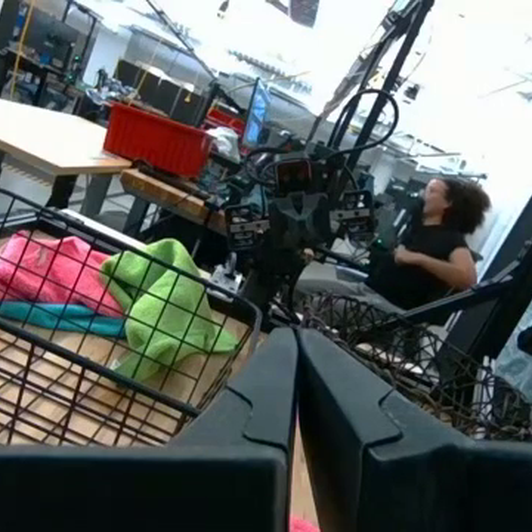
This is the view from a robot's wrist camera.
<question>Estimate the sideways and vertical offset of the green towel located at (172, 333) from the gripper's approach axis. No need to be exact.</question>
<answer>It's 10 centimeters left and 17 centimeters down.</answer>
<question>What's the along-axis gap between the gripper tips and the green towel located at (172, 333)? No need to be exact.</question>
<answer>34 centimeters in the pointing direction.</answer>
